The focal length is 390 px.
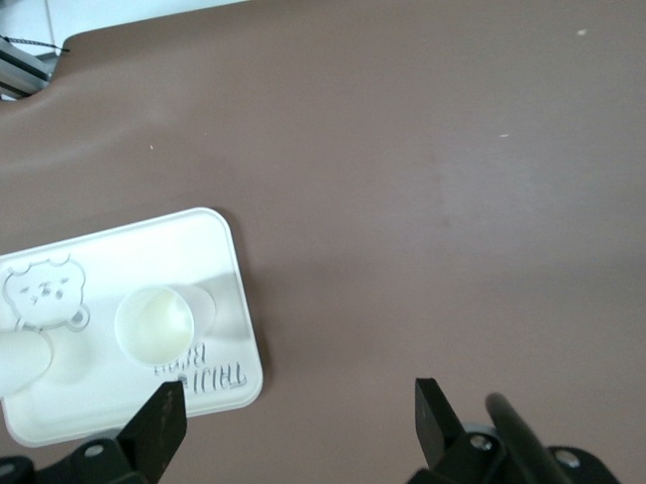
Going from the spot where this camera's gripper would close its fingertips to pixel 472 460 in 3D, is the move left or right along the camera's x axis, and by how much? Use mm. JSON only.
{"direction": "right", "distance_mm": 48}

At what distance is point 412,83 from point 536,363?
32.0cm

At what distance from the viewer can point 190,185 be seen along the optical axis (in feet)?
1.428

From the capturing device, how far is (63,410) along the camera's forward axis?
0.454 meters

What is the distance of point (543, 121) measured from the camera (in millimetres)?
399

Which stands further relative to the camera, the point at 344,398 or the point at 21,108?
the point at 21,108

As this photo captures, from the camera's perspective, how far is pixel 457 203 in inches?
16.07

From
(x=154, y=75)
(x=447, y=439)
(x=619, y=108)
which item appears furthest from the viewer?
(x=154, y=75)

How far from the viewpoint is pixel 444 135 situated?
409 mm

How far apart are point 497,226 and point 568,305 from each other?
108 millimetres

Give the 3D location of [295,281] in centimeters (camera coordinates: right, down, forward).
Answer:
(-3.3, 4.2, 42.5)

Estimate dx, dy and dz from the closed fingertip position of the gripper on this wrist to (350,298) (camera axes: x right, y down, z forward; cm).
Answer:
(3.8, 0.0, 25.6)

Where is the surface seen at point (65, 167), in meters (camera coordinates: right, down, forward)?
(-0.303, -0.088, 0.450)

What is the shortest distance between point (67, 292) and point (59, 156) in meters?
0.159

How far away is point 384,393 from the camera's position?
41.6 centimetres

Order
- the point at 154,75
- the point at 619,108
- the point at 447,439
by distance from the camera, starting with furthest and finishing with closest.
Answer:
1. the point at 154,75
2. the point at 619,108
3. the point at 447,439

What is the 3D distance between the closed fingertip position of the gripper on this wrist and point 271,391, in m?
0.289

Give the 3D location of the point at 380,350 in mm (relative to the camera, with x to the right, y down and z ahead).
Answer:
(58, 114, 417)

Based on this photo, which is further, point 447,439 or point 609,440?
point 609,440

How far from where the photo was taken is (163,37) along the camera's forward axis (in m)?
0.435

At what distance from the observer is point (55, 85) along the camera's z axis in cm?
44.9

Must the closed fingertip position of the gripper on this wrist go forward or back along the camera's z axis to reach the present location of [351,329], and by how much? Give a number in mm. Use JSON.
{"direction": "forward", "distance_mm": 256}

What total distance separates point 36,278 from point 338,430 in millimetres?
389

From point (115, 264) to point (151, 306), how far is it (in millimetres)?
72

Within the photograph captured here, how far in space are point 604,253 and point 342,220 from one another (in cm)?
26.9

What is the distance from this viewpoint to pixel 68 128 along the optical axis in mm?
448

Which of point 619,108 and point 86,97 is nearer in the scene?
point 619,108
